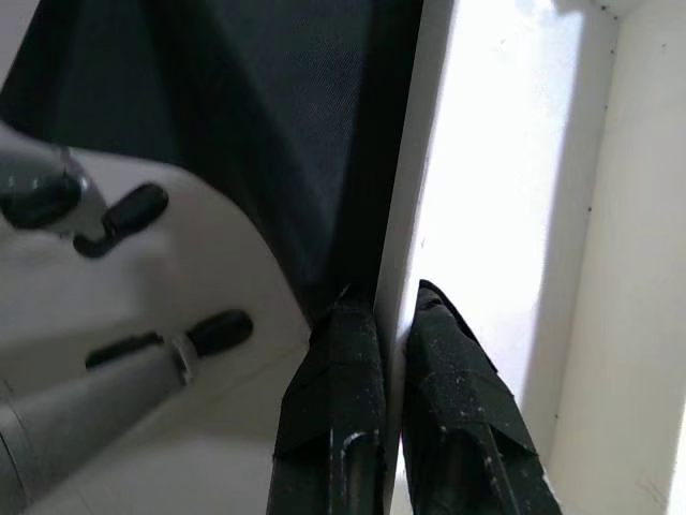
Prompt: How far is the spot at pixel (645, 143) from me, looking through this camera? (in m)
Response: 0.161 metres

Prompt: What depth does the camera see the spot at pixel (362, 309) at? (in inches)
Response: 3.2 inches

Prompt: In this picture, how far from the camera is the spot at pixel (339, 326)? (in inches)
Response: 3.0 inches

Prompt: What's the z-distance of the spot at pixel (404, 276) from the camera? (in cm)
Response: 7.7 centimetres

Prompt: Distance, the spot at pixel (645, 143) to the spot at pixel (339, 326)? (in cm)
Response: 15.3 centimetres

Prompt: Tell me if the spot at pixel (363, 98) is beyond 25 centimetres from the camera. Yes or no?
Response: No

